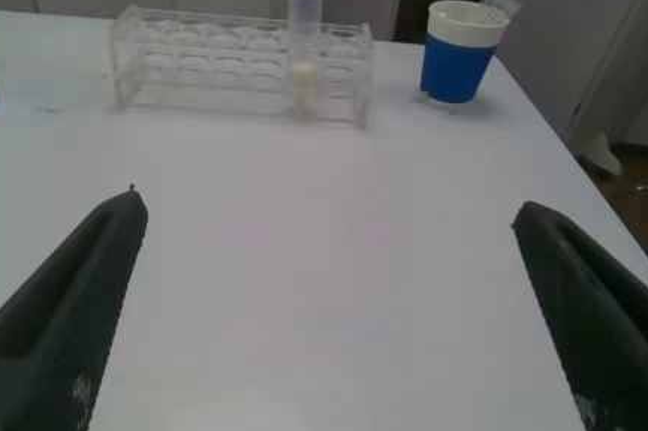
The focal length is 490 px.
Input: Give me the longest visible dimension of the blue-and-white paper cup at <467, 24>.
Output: around 10.1 cm
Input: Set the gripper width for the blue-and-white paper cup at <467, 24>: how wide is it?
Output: Around 6.4 cm across.
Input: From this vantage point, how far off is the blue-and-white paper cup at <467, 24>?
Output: The depth is 44.9 cm.
